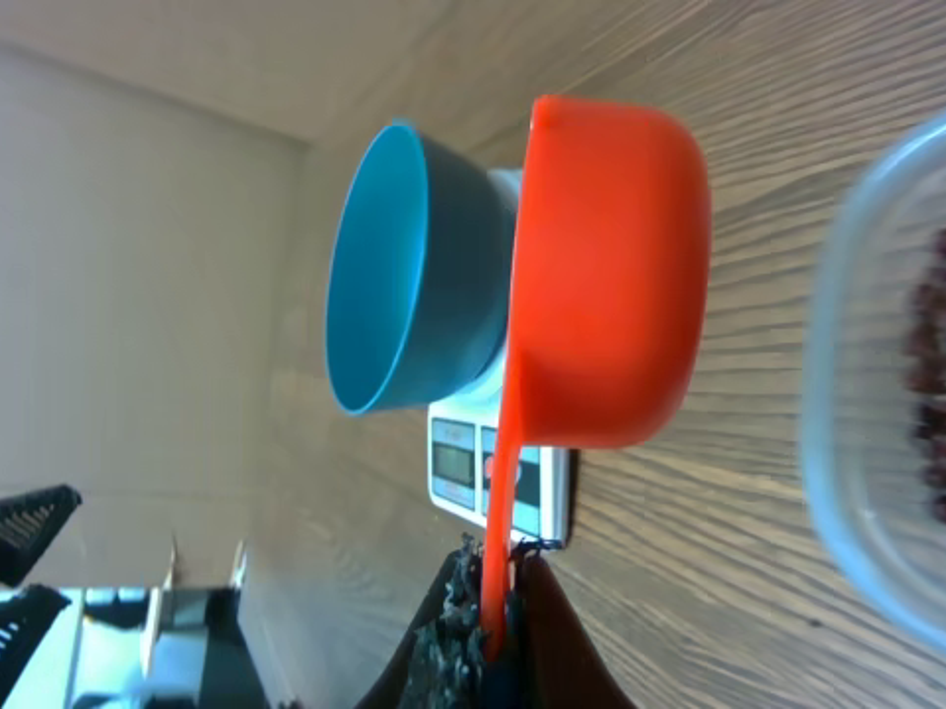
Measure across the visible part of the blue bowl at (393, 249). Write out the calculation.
True size ≈ 13.7 cm
Edge pixels: (409, 407), (430, 140)
Size in pixels = sqrt((430 - 409)^2 + (407 - 140)^2) = 268 px
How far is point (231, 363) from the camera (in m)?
1.055
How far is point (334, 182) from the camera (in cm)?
89.0
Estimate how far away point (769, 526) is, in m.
0.242
